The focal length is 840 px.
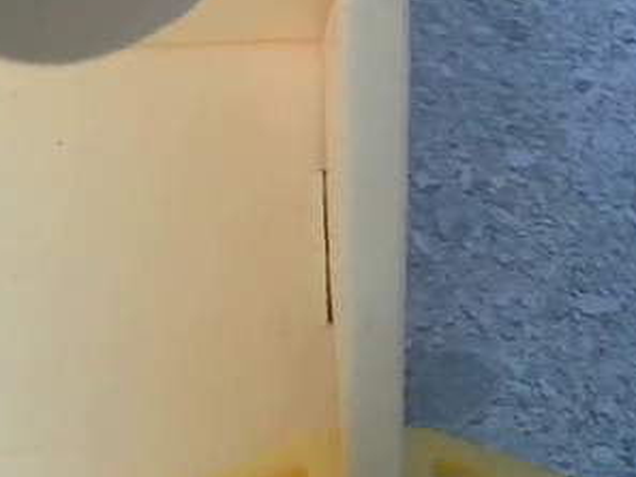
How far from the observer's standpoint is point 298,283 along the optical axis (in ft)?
0.392

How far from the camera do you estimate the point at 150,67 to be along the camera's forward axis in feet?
0.376

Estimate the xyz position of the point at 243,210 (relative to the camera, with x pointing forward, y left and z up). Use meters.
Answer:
(0.119, 0.010, 0.004)

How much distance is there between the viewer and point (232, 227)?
11.9cm

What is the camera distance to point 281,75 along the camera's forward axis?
0.378 ft

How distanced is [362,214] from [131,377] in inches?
2.48

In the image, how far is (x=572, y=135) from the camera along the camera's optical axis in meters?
0.113

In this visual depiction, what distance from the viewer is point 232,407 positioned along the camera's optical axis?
0.395 ft

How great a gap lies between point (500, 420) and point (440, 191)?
0.032m

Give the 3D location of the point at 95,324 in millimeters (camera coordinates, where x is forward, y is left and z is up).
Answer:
(119, 31, -12)

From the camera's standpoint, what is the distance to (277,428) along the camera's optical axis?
12.0 cm

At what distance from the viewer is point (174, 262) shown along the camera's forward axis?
0.119m

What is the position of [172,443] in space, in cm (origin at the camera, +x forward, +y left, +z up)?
(12.0, 2.0, -2.8)

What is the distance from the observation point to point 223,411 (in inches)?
4.74

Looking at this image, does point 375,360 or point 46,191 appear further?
point 46,191

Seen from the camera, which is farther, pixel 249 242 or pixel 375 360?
pixel 249 242

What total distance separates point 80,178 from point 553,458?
0.075 m

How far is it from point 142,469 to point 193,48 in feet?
0.193

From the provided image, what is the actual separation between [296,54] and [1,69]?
0.130 feet

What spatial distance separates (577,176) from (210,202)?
51 mm

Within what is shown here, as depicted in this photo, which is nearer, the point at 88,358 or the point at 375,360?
the point at 375,360
